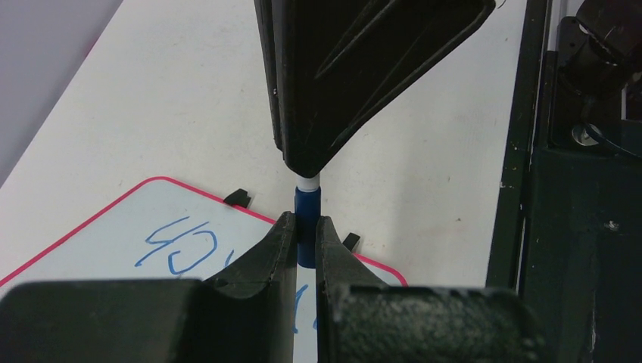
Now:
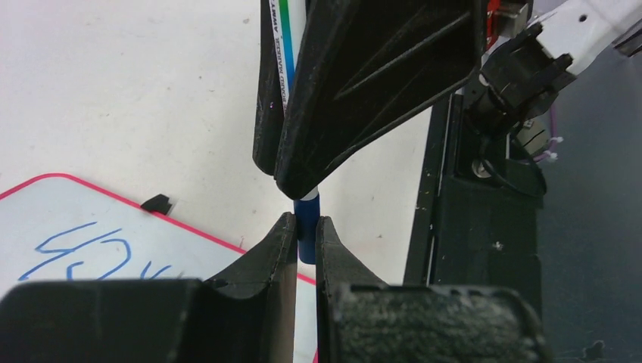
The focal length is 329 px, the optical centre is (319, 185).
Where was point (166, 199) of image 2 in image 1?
[245, 193]
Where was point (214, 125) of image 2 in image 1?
hidden
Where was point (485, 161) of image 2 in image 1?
[590, 126]
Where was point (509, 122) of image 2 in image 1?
[620, 74]
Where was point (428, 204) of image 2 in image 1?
[517, 181]
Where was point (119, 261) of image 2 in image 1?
[207, 250]
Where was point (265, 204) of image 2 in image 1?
[336, 192]
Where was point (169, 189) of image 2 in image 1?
[248, 184]
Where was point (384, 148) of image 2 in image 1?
[460, 124]
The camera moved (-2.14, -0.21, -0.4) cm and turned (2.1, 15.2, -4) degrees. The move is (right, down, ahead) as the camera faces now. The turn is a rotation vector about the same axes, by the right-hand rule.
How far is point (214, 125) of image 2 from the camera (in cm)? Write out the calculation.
Match in image 1: hidden, so can't triangulate
Depth by eye ~ 44.0 cm
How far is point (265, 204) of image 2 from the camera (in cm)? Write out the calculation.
Match in image 1: (336, 192)
Lens distortion: small
With the camera's turn undone = (336, 192) rotated by (-2.1, -15.2, 4) degrees = (247, 203)
Disparity in x = 247 - 265 = -18 px
Pixels from centre = 247 - 319 = -72 px
Depth = (focal length * move right - pixels from centre * move ahead) / disparity = (329 * (-2.14) - (-72) * (-0.4)) / (-18) = (-704.06 - 28.8) / (-18) = -732.86 / (-18) = 40.7 cm
